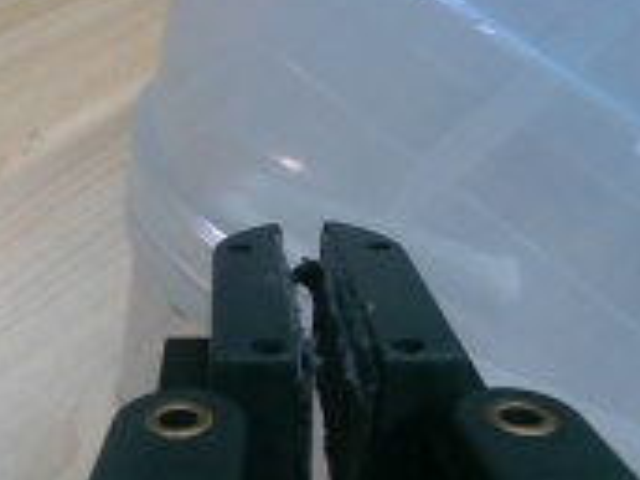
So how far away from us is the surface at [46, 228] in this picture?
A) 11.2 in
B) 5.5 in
A
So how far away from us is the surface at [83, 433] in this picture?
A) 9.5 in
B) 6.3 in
A
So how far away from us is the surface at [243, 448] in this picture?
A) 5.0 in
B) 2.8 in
B
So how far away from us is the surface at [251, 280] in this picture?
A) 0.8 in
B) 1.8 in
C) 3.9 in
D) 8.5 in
C
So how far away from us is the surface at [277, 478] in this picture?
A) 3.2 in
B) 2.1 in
A
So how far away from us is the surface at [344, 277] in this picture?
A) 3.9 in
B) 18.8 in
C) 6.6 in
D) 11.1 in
A
